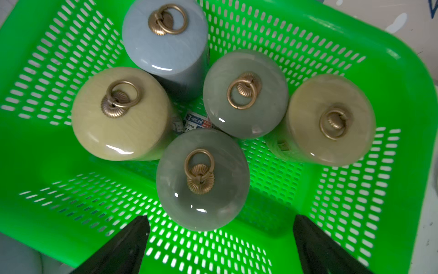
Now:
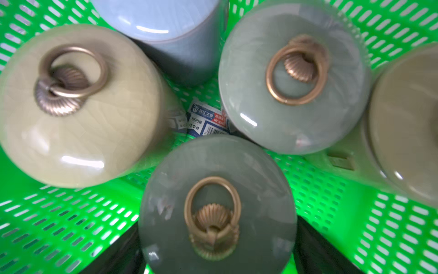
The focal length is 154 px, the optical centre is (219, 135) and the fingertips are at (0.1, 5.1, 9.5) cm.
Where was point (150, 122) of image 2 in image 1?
[163, 121]
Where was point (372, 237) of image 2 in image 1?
[318, 204]
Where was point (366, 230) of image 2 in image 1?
[314, 200]
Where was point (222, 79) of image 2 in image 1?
[205, 96]
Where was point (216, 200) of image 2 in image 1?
[201, 162]
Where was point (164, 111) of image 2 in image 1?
[170, 116]
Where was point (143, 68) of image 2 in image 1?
[159, 92]
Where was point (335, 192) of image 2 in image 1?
[294, 175]
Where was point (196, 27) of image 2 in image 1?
[189, 67]
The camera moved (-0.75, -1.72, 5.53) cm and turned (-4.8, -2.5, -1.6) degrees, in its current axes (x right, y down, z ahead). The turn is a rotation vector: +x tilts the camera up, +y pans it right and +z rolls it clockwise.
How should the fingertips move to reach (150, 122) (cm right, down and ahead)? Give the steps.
Same point in image 1: (163, 121)
Lens distortion: small
Without the rotation = (163, 121) rotated by (4.8, 2.5, 1.6) degrees = (170, 107)
Shift in x = 170 - 150 = 20 px
Pixels from centre = 170 - 219 = -49 px
Depth = (focal length · move right - pixels from centre · move ahead) / shift = (154 · (-0.75) - (-49) · 5.53) / 20 = (-115.5 - (-270.97)) / 20 = 155.47 / 20 = 7.8 cm
Right of the camera = (x - centre x) · depth / focal length = (150 - 219) · 7.8 / 154 = -3.5 cm
Down from the camera = (y - centre y) · depth / focal length = (122 - 135) · 7.8 / 154 = -0.7 cm
Offset = (right, down, depth) - fingertips = (-3.5, -0.7, 7.8) - (0.1, 5.1, 9.5) = (-3.6, -5.8, -1.7) cm
Is that point where the fingertips would close? no
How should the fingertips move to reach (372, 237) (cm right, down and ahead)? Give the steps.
Same point in image 1: (318, 204)
Lens distortion: small
Without the rotation = (318, 204) rotated by (4.8, 2.5, 1.6) degrees = (322, 194)
Shift in x = 322 - 372 = -50 px
Pixels from centre = 322 - 219 = 103 px
Depth = (focal length · move right - pixels from centre · move ahead) / shift = (154 · (-0.75) - 103 · 5.53) / (-50) = (-115.5 - 569.59) / (-50) = -685.09 / (-50) = 13.7 cm
Right of the camera ≈ 13.7 cm
Down from the camera ≈ 8.4 cm
Offset = (right, down, depth) - fingertips = (13.7, 8.4, 13.7) - (0.1, 5.1, 9.5) = (13.6, 3.3, 4.2) cm
Is that point where the fingertips would close? no
